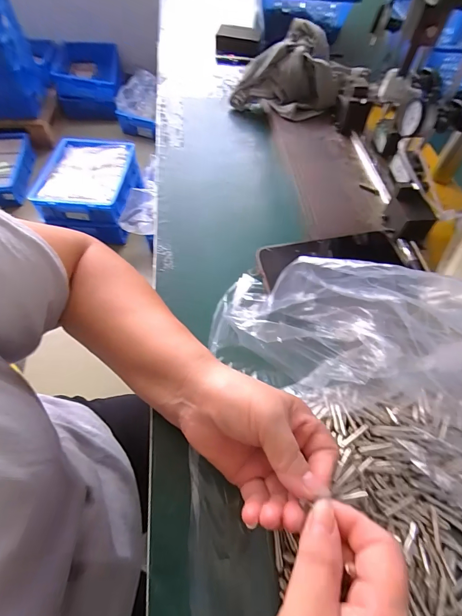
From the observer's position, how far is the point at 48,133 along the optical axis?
6.051 feet

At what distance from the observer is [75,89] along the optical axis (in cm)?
195.9

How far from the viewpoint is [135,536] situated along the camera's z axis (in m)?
0.391

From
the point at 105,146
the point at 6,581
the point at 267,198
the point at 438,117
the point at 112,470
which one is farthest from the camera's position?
the point at 105,146

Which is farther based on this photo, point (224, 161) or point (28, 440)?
point (224, 161)

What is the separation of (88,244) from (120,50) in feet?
7.632

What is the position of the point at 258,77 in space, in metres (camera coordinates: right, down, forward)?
(0.051, -0.407, 0.596)

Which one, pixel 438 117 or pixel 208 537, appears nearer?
pixel 208 537

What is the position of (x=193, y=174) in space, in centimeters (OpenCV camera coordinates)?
(-5.4, -19.9, 50.7)

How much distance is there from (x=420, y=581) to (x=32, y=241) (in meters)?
0.390

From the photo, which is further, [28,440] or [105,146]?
[105,146]

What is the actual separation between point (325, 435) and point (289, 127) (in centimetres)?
50.0

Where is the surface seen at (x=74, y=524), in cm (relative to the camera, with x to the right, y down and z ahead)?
(-13.7, 19.3, 30.5)

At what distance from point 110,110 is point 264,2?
1.539 meters

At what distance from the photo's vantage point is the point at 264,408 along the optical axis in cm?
22.8

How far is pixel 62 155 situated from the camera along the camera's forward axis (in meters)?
1.511

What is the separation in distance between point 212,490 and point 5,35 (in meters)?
2.254

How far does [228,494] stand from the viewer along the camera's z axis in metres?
0.259

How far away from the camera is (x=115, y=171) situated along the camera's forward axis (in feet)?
4.646

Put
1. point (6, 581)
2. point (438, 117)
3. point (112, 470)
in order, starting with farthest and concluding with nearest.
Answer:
point (112, 470) > point (438, 117) > point (6, 581)

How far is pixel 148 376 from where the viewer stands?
0.894 ft

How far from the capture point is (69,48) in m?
2.183

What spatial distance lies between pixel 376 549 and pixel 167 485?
16.2cm
